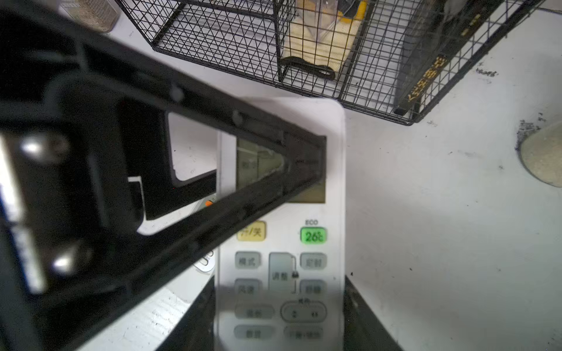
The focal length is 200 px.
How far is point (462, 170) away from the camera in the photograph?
0.227 meters

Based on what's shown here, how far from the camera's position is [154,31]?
0.319 m

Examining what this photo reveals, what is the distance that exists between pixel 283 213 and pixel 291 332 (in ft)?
0.141

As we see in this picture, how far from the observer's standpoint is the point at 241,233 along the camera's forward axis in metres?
0.079

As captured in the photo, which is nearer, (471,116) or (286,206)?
(286,206)

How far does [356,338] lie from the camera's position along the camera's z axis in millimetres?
68

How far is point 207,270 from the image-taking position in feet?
0.637

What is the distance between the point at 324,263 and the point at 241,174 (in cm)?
4.7

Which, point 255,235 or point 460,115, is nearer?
point 255,235

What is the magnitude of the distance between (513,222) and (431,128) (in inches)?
4.83

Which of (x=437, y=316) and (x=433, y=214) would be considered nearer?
(x=437, y=316)

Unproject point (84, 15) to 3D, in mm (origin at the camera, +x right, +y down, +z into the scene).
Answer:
(-306, -230, 307)

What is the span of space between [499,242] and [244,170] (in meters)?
0.277

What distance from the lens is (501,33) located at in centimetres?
13.8

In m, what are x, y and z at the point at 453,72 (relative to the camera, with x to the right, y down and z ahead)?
(0.155, -0.084, 0.175)

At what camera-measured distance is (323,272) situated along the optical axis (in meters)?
0.078

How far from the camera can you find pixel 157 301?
201mm
